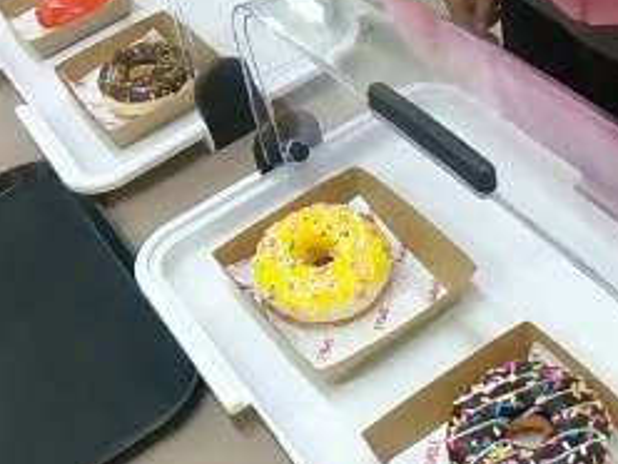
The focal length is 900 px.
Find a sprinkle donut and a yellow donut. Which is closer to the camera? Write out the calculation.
Sprinkle donut: pixel (527, 430), depth ≈ 47.8 cm
Yellow donut: pixel (320, 268), depth ≈ 61.5 cm
Comparison: 47.8 < 61.5
Closer to the camera: sprinkle donut
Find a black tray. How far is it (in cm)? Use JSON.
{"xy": [6, 360], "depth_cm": 66.2}
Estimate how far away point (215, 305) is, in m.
0.64
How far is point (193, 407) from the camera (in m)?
0.59
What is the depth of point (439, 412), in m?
0.53
